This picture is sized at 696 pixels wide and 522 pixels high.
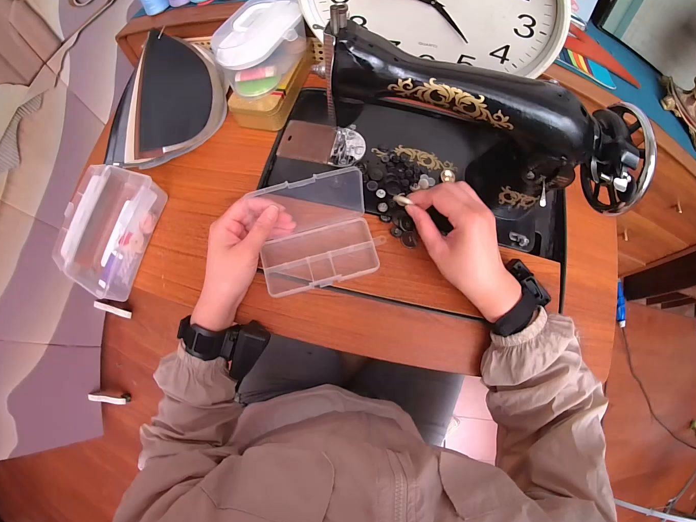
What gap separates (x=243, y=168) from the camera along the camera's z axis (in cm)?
39.0

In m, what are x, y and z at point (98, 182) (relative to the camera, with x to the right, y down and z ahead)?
(-0.357, -0.110, 0.337)

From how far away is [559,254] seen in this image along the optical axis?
37.9cm

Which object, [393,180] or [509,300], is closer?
[509,300]

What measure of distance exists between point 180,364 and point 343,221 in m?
0.25

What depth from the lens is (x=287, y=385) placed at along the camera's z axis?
52.6 centimetres

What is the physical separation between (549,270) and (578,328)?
0.09 metres

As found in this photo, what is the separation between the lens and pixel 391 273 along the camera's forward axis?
1.202ft

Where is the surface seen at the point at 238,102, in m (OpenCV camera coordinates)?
(-0.145, -0.210, 0.362)

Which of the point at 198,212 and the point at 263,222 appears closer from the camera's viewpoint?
the point at 263,222

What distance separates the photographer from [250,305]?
350mm

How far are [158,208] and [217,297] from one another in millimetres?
186

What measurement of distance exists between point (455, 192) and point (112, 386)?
1.50 meters

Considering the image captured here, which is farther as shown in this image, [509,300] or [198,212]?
[198,212]

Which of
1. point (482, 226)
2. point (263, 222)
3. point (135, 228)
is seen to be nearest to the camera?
point (482, 226)

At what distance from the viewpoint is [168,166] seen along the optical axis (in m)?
0.40

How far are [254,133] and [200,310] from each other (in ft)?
0.82

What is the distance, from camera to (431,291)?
0.36 m

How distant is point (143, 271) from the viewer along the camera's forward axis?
36.1cm

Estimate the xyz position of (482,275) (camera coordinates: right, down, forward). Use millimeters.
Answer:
(130, 15, 285)

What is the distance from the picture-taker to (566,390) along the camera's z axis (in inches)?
10.40

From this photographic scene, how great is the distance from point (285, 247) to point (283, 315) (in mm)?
79

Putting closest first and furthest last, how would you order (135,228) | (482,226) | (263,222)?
(482,226)
(263,222)
(135,228)
